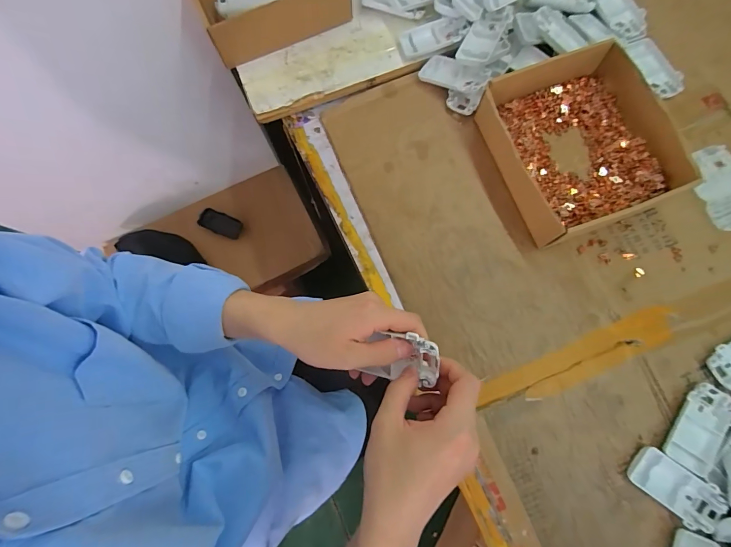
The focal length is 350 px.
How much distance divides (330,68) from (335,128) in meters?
0.086

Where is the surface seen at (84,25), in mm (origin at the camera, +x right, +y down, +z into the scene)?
(-386, -341, 487)

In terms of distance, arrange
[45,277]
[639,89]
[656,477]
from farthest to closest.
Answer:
[639,89] → [656,477] → [45,277]

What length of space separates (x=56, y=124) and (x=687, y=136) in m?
0.959

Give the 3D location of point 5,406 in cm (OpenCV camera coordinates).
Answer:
(-21.8, 8.1, 21.5)

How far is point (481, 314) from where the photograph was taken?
440mm

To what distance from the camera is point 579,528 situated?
386mm

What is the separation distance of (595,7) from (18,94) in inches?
33.79

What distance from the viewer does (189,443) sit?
0.404m

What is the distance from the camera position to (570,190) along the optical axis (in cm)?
44.7

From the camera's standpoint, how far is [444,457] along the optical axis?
25.1 centimetres

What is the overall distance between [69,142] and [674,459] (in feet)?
3.219

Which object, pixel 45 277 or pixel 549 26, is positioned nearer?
pixel 45 277

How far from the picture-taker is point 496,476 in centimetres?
39.9

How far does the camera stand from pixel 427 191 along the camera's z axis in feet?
1.577

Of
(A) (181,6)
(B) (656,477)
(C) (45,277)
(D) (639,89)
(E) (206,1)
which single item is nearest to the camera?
(C) (45,277)

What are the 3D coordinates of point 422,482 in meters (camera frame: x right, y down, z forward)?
(0.040, 0.147, 0.249)

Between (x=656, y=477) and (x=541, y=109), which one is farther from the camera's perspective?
(x=541, y=109)

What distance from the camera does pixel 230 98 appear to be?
25.27 inches

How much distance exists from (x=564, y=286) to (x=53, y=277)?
0.516m

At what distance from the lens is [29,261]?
0.263 m

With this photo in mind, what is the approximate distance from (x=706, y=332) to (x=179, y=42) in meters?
0.804

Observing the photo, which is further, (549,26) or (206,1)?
(206,1)
